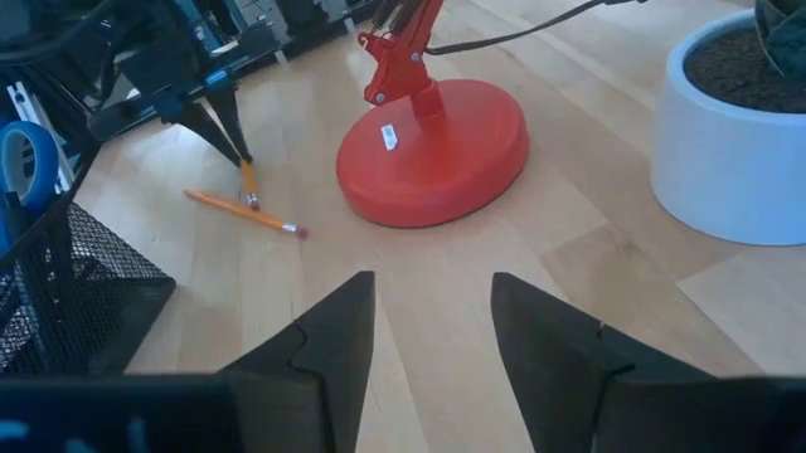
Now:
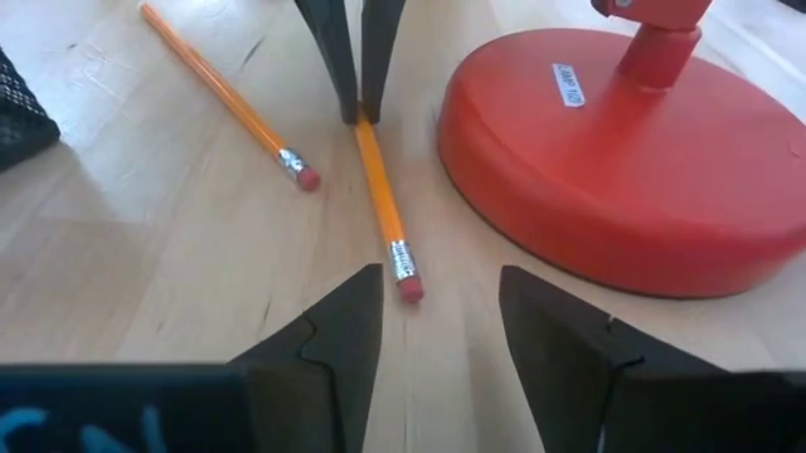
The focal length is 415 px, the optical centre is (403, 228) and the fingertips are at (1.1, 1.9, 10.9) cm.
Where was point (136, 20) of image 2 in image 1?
[178, 201]
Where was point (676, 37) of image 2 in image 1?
[426, 90]
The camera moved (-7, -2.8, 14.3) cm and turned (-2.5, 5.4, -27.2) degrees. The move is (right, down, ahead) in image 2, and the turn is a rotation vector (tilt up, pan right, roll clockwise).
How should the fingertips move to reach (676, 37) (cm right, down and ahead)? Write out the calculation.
In image 1: (426, 90)
Lens distortion: small
Without the rotation = (426, 90) rotated by (2.5, -5.4, 27.2) degrees = (454, 88)
Parallax in x = 454 - 676 = -222 px
Pixels from centre = 454 - 403 = 51 px
Depth = (focal length * move right - pixels from centre * move ahead) / parallax = (415 * (-7) - 51 * 14.3) / (-222) = (-2905 - 729.3) / (-222) = -3634.3 / (-222) = 16.4 cm
Right of the camera: about 11.0 cm
Down from the camera: about -7.7 cm
Offset = (right, down, depth) - fingertips = (11.0, -7.7, 16.4) - (1.1, 1.9, 10.9) = (9.9, -9.6, 5.5) cm
If I closed now, would that point be between the fingertips? no
